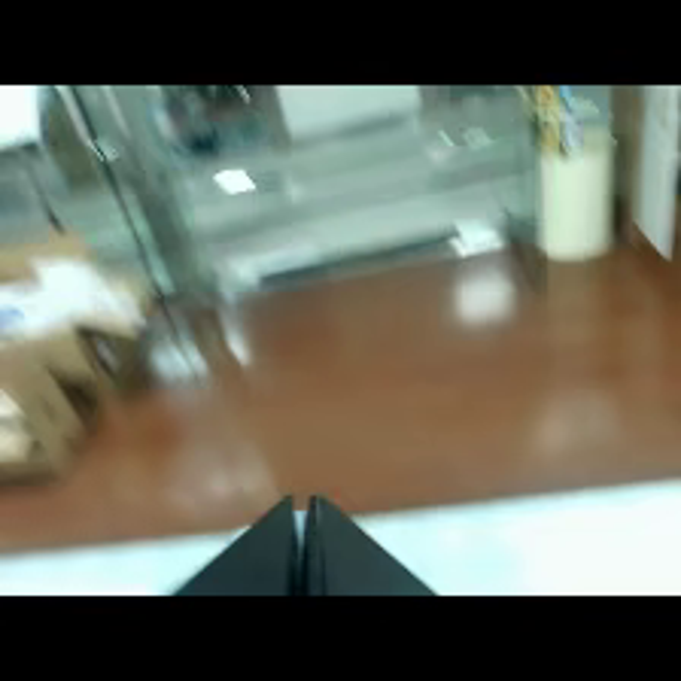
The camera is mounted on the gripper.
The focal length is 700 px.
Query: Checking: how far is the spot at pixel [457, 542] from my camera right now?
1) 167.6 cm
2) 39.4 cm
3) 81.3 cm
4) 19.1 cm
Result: 3
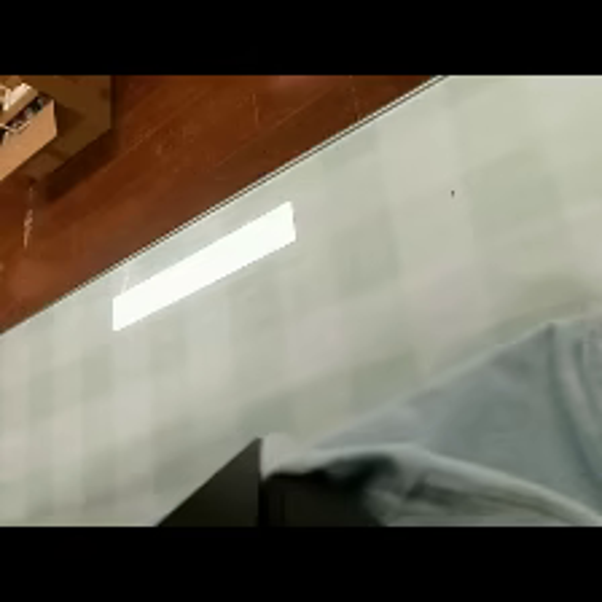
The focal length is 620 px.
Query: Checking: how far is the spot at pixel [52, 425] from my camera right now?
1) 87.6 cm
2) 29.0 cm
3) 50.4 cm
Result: 3
